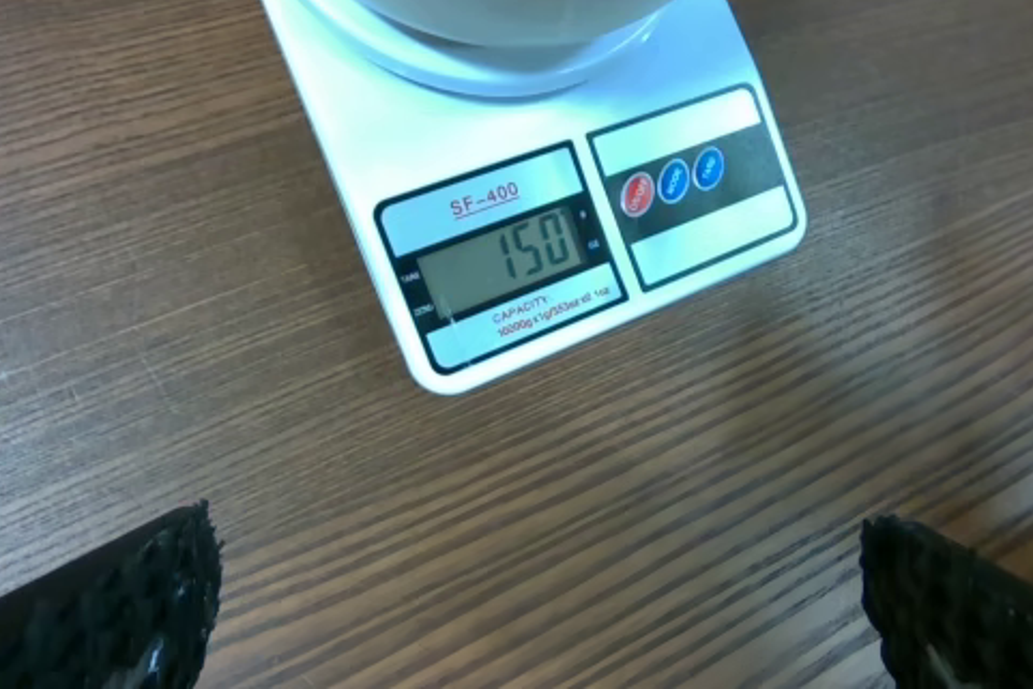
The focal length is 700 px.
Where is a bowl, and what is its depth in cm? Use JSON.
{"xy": [473, 1], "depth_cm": 15.2}
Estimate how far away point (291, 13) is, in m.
0.207
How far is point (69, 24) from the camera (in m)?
0.211
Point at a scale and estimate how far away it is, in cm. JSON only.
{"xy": [568, 185], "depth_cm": 22.4}
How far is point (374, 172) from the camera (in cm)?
20.6
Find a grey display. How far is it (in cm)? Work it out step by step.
Location: (516, 256)
Endpoints: (427, 290), (576, 235)
Apparent size = √((576 - 427)² + (290 - 235)²) = 159 px
True size ≈ 5.0 cm
Distance from the camera = focal length · true size / apparent size = 700 · 5.0 / 159 = 22.0 cm
